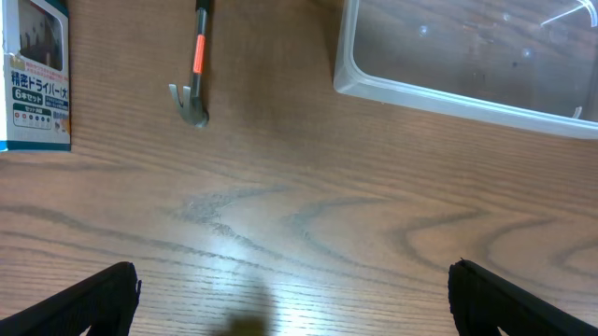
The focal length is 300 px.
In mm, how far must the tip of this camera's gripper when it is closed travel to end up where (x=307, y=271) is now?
229

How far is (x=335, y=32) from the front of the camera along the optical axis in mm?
304

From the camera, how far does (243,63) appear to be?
11.62 inches

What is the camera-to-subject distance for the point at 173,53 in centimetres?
28.8

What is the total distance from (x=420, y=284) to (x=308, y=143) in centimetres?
19.4

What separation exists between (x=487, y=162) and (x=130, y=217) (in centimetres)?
37.3

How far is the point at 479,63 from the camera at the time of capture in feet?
1.054

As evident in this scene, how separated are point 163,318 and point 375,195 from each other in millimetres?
246

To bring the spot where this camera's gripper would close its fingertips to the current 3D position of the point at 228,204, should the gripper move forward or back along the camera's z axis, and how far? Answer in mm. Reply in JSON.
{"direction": "forward", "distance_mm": 205}

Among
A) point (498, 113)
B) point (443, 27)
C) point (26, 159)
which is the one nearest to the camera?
point (498, 113)

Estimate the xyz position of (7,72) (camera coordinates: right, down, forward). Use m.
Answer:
(-0.204, -0.067, 0.210)

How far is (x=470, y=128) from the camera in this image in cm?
32.4

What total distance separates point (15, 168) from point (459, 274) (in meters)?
0.364

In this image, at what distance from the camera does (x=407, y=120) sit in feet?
1.037

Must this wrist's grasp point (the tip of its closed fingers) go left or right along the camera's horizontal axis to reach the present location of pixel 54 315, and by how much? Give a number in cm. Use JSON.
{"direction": "left", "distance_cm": 5.1}

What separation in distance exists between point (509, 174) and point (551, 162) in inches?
2.08

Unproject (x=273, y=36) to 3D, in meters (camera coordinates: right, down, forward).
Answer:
(-0.028, -0.130, 0.297)

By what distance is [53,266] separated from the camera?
0.936 feet

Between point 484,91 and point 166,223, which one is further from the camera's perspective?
point 484,91

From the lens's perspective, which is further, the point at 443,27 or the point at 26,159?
the point at 443,27

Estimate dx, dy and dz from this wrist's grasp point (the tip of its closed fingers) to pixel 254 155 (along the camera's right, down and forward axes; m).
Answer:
(-0.045, -0.047, 0.205)

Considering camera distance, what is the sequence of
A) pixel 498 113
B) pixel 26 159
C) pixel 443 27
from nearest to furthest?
pixel 498 113
pixel 26 159
pixel 443 27

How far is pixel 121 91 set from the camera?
0.284 m

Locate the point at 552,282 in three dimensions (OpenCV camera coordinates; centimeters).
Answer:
(28.8, 13.0, 34.4)

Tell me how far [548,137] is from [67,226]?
0.508m

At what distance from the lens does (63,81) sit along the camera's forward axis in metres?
0.268

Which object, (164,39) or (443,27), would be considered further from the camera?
(443,27)
